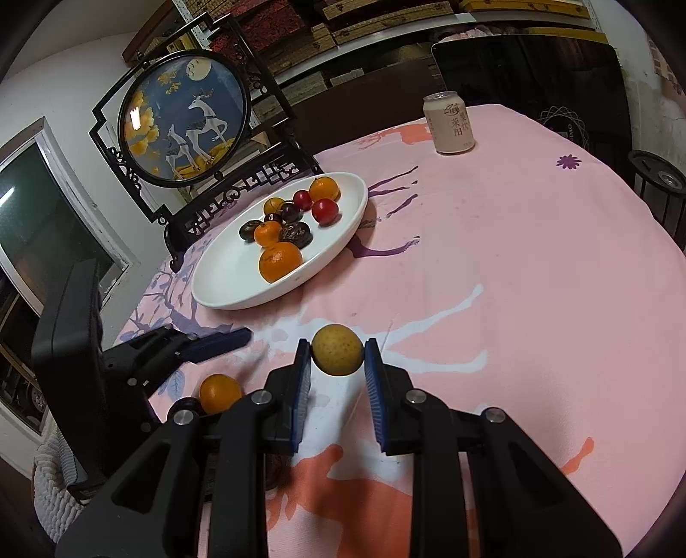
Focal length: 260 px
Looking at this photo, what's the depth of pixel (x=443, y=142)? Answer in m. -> 0.325 metres
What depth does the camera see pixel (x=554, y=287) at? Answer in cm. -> 13.5 centimetres
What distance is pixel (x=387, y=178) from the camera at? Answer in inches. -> 13.8 inches
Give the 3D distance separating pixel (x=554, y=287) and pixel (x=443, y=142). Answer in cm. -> 28.0 centimetres
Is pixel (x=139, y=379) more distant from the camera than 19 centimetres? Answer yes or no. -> No
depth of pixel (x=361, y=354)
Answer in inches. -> 4.9 inches
